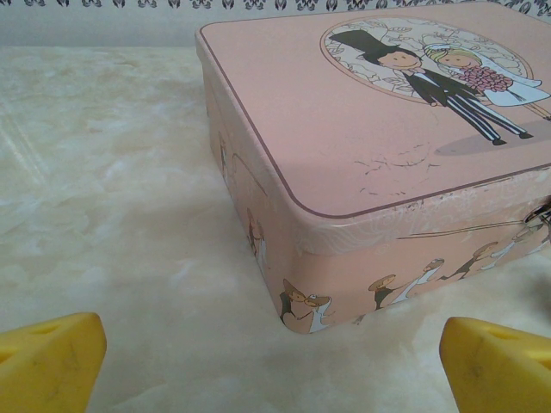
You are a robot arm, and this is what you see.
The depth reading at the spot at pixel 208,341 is 6.4 in.
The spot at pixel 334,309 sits 6.0 in from the camera.
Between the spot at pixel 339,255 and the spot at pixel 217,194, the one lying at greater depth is the spot at pixel 217,194.
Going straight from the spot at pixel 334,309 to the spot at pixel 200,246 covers 3.5 in.
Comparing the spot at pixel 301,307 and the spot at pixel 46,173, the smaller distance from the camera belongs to the spot at pixel 301,307.
